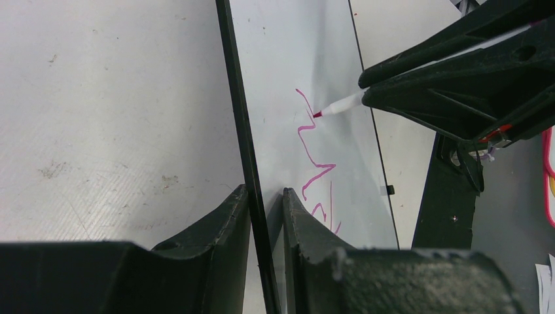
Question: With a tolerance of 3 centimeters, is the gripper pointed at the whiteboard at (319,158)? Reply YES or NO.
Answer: NO

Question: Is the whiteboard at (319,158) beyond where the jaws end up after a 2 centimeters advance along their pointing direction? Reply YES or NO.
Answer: YES

